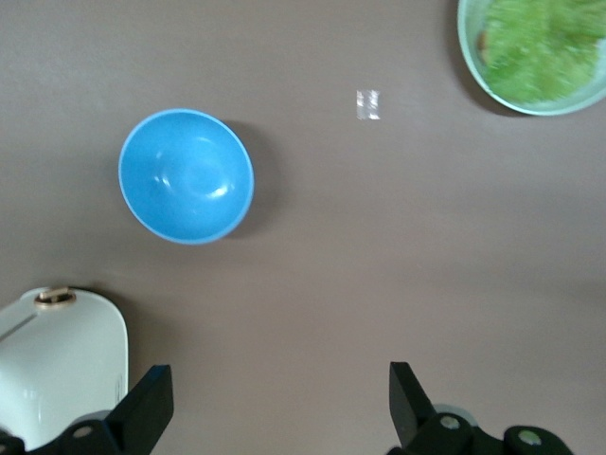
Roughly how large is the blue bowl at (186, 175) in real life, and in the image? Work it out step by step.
Real size ≈ 13.5 cm
Opposite edges: (136, 127), (235, 226)
Size in the image = sqrt((235 - 136)^2 + (226 - 127)^2) = 140 px
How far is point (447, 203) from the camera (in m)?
0.432
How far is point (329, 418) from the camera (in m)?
0.511
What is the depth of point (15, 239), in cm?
44.1
